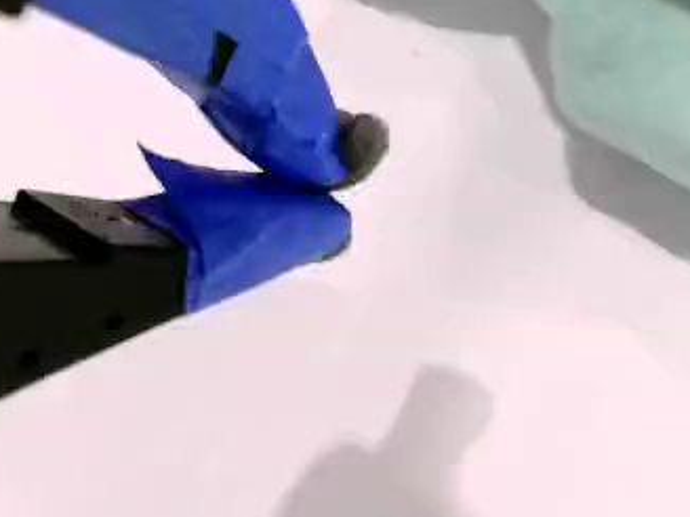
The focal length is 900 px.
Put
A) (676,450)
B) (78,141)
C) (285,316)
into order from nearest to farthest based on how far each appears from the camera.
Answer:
(676,450), (285,316), (78,141)

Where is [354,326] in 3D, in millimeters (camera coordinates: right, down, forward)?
(2, 14, 164)

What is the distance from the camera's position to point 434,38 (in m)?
0.185

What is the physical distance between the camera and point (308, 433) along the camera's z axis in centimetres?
16.0

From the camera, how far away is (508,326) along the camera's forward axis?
0.146 meters

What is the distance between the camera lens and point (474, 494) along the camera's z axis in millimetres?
138

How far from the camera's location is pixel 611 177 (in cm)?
14.8

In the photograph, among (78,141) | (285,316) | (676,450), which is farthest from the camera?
(78,141)

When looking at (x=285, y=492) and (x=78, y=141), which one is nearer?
(x=285, y=492)

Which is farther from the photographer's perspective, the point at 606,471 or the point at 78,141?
the point at 78,141

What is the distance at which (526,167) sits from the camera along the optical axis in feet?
0.519

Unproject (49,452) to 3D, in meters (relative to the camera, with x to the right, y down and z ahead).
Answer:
(-0.060, 0.044, 0.195)

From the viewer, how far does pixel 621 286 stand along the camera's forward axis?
0.452 feet

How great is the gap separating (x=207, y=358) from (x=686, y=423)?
9.4cm

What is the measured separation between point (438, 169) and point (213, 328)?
0.057 metres

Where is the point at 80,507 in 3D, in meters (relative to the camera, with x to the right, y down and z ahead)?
(-0.050, 0.053, 0.183)

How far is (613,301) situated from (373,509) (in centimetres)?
5.3

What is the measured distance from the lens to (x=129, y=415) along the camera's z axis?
0.187 meters

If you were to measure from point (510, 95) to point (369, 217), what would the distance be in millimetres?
37

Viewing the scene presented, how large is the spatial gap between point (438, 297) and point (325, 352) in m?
0.025

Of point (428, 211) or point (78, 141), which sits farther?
point (78, 141)

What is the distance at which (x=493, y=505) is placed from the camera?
13.5 cm
